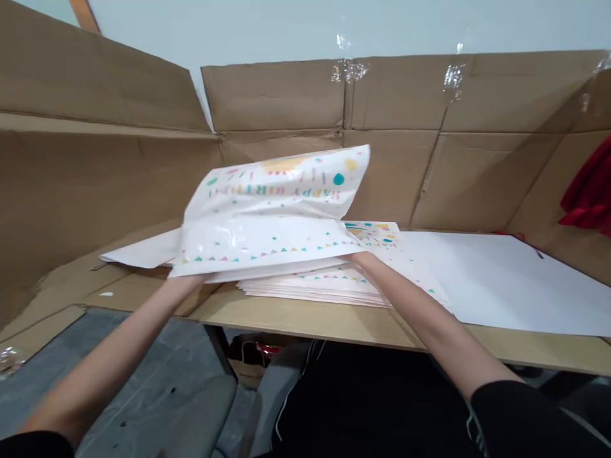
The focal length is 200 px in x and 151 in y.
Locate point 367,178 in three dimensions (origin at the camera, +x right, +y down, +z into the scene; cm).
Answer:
(23.6, -25.5, 73.0)

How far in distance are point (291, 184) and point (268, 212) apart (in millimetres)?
99

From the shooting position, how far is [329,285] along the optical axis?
39.9 centimetres

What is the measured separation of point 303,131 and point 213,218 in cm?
51.3

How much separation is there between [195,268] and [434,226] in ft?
2.694

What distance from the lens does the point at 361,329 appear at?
0.331m

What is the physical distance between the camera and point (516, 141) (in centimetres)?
55.0

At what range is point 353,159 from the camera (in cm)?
44.2

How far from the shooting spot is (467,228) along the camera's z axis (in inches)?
28.96

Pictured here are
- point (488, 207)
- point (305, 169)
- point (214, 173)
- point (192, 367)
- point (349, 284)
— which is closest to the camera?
point (349, 284)

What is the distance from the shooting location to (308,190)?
476 mm

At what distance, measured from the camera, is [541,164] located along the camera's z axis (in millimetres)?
569

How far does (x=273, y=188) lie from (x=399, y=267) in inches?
15.20

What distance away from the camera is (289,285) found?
41.4 centimetres

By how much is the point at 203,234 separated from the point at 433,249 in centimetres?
60.3

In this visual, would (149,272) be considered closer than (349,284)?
No

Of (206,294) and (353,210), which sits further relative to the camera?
(353,210)

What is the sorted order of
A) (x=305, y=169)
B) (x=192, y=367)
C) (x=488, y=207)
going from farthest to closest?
(x=192, y=367), (x=488, y=207), (x=305, y=169)

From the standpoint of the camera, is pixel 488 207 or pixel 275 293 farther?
pixel 488 207

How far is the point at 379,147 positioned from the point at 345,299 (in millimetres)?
634

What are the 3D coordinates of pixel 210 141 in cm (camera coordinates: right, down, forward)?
(-31.5, -38.9, 69.8)

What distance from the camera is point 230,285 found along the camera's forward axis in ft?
1.477

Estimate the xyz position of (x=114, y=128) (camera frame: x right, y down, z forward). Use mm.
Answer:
(-459, -323, 523)
